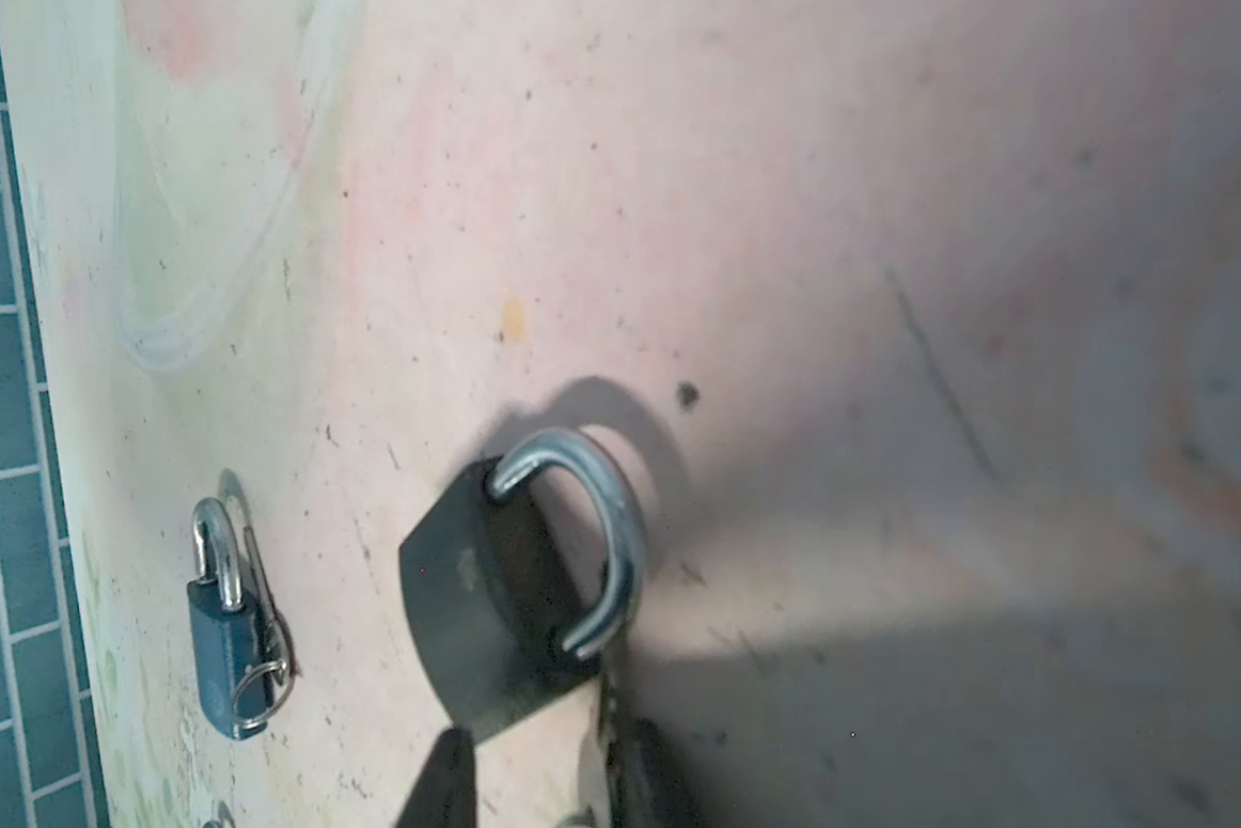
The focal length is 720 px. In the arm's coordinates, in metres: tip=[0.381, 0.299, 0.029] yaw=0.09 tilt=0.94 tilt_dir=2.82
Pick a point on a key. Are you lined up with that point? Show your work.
Key: pixel (601, 745)
Going straight down, the gripper lands at: (598, 726)
Gap right in the image ≈ 0.003 m
Gap up in the image ≈ -0.001 m
Image right, in the arm's axes = (cos(yaw), sin(yaw)) = (cos(0.09), sin(0.09)) = (0.996, 0.090)
Image up, in the arm's axes = (-sin(yaw), cos(yaw)) = (-0.090, 0.996)
Move = gap right × image right + gap up × image up = 0.003 × (0.996, 0.090) + (-0.001) × (-0.090, 0.996) = (0.003, -0.001) m
New position = tip + move = (0.381, 0.299) + (0.003, -0.001) = (0.384, 0.298) m
Distance to move = √(0.003² + (-0.001)²) = 0.003 m
Lined up (within 0.02 m)? 0.003 < 0.02, so yes
